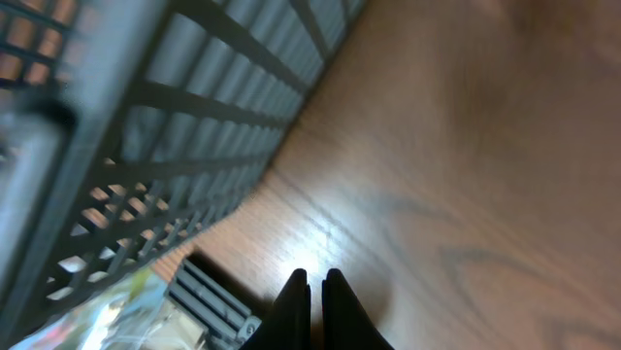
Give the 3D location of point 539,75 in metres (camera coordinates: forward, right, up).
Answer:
(0.285, 0.207, 0.091)

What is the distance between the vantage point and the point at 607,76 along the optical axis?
27.1cm

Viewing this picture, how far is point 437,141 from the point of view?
1.019 feet

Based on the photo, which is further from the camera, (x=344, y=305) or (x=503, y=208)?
(x=503, y=208)

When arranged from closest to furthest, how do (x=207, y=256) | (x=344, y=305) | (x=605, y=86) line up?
(x=344, y=305) < (x=605, y=86) < (x=207, y=256)

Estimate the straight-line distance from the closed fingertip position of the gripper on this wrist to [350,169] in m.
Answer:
0.246

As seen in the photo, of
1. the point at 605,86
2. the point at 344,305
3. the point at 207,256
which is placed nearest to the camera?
the point at 344,305

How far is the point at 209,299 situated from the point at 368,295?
18.0 cm

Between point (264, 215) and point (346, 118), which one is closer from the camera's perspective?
point (346, 118)

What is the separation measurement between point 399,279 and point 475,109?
18.5cm

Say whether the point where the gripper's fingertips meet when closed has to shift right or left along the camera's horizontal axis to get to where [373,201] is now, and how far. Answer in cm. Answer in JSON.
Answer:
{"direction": "right", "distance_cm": 6.4}

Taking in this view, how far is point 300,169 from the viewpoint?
0.349 m

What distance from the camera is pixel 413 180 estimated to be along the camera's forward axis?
12.52 inches

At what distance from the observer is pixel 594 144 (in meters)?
0.276

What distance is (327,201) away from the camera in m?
0.343

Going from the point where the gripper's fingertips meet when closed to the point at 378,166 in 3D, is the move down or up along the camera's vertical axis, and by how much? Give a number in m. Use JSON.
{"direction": "up", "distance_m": 0.043}

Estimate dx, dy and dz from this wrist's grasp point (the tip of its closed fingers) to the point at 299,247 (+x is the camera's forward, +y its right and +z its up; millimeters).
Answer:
(259, -14, -47)

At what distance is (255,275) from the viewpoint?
1.215ft

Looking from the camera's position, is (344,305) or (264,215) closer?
(344,305)

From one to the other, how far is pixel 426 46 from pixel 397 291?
249 mm

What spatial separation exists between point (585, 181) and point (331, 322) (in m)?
0.319

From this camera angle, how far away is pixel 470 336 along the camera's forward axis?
31.1 cm

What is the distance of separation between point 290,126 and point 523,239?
256mm

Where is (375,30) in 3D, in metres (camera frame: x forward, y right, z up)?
(0.321, 0.064, 0.148)

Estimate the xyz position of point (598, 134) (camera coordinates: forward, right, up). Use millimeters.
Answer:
(275, 252, 36)

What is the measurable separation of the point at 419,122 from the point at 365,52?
0.297 feet

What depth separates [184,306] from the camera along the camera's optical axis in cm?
36.6
